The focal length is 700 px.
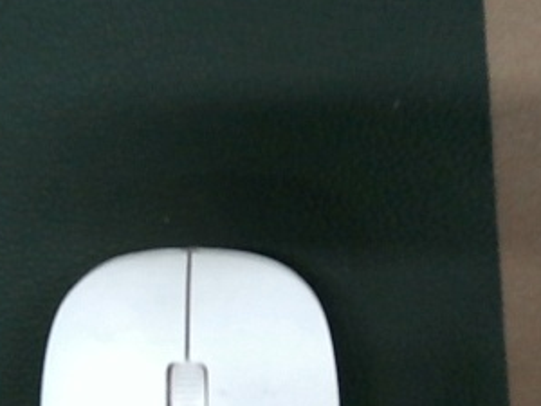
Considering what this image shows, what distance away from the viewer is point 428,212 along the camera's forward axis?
0.144 m

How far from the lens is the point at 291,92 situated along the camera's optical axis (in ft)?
0.465

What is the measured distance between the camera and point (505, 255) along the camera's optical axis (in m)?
0.147

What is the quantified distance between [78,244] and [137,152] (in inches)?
0.89

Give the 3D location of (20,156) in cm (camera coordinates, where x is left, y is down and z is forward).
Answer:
(5.1, -0.9, 14.1)

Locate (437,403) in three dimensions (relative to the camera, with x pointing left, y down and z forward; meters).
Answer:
(-0.036, 0.043, 0.148)

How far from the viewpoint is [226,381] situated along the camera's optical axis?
0.434 ft

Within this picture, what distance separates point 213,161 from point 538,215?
67 millimetres

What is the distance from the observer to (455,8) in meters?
0.142

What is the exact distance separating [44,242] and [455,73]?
0.089 metres

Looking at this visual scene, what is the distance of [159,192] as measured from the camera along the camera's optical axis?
0.467ft

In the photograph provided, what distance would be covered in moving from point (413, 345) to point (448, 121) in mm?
46

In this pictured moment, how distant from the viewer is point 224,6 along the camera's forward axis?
0.140 m

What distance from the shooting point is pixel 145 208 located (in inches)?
5.62

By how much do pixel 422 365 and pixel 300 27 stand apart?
7.3cm

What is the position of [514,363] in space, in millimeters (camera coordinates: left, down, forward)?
(-52, 35, 149)

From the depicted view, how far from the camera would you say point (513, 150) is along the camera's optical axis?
0.145 m

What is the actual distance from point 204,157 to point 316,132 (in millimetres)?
23
